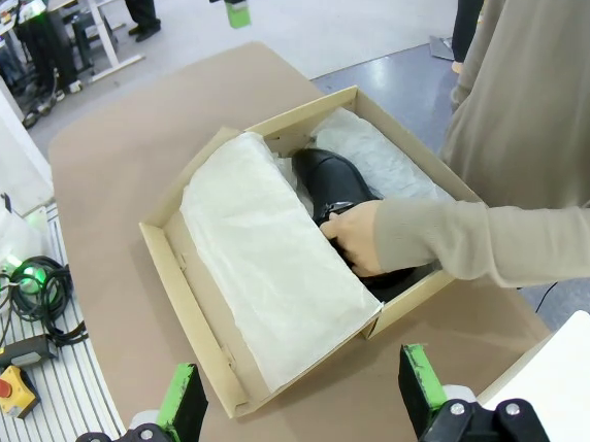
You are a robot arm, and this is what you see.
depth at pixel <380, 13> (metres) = 2.29
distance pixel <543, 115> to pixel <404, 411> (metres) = 0.40
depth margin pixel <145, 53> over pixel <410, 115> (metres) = 0.61
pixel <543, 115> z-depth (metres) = 0.37
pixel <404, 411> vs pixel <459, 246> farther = pixel <404, 411>
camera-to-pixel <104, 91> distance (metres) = 2.20
